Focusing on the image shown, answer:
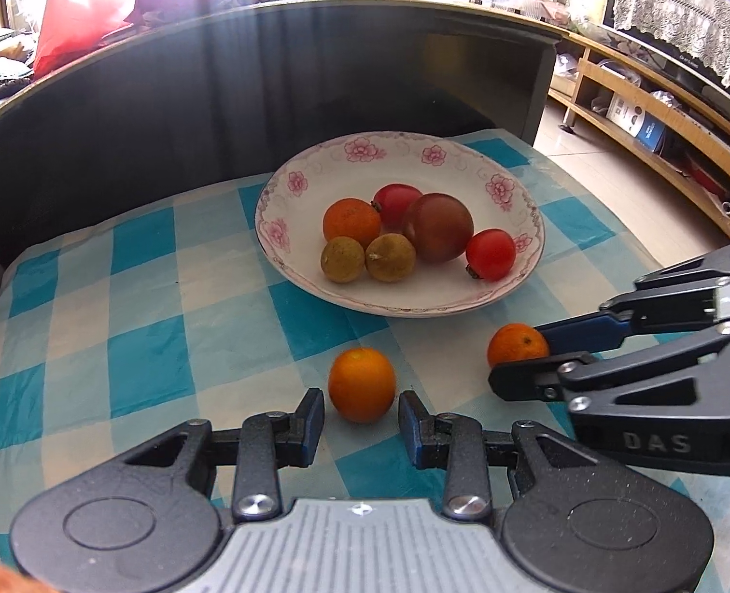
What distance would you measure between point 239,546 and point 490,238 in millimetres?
182

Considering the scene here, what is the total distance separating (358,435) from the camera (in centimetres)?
15.9

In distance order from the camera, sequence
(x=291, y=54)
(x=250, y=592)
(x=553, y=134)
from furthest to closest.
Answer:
(x=553, y=134) → (x=291, y=54) → (x=250, y=592)

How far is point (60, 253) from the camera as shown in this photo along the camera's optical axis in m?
0.22

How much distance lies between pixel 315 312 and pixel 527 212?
151mm

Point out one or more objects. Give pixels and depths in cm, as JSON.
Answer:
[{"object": "orange", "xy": [361, 385], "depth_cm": 14.1}]

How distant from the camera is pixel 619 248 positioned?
24.3 cm

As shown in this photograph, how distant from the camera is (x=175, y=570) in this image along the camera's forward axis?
3.8 cm

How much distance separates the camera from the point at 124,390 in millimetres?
163

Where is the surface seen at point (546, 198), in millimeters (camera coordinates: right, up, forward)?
(159, 88, 279)

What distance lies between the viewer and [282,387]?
17.3 cm

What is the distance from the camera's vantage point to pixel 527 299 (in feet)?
0.69

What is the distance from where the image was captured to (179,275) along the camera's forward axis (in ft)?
0.71

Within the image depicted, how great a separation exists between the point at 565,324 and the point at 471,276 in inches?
2.67

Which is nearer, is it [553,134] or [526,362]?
[526,362]

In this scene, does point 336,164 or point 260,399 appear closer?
point 260,399

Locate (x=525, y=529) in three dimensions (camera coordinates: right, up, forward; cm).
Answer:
(2.8, -4.0, 4.9)

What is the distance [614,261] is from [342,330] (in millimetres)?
219
